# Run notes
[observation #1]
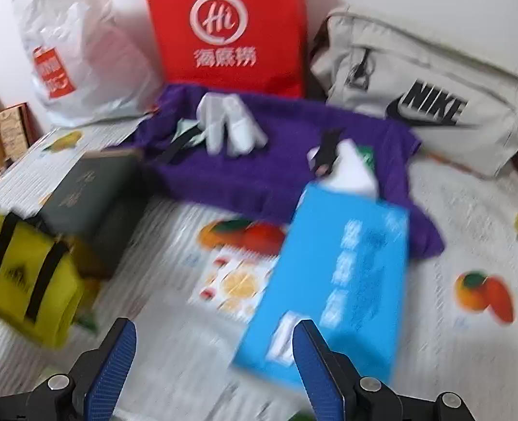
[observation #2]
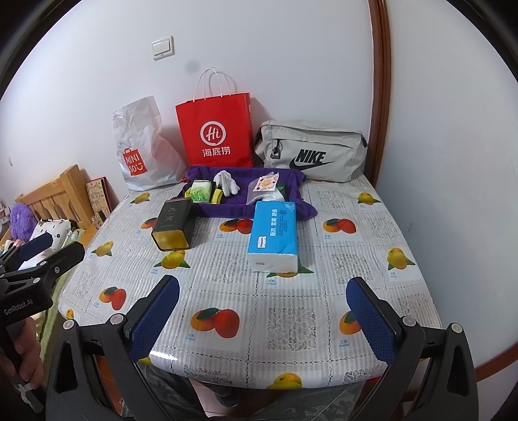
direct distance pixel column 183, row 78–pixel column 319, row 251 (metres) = 0.734
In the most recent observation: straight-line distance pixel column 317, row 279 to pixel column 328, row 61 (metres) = 0.717
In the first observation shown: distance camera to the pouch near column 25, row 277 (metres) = 0.154
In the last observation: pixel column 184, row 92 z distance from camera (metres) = 0.590
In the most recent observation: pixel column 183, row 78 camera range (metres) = 0.552
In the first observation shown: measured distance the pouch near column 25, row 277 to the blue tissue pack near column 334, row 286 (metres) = 0.204
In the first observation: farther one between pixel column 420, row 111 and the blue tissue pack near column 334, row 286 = pixel column 420, row 111
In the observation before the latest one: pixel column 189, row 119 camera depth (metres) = 0.437
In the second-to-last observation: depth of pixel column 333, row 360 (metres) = 0.084
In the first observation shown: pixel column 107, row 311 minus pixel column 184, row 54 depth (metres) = -0.209
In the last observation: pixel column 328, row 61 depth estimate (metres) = 0.521
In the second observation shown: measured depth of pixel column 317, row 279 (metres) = 0.349
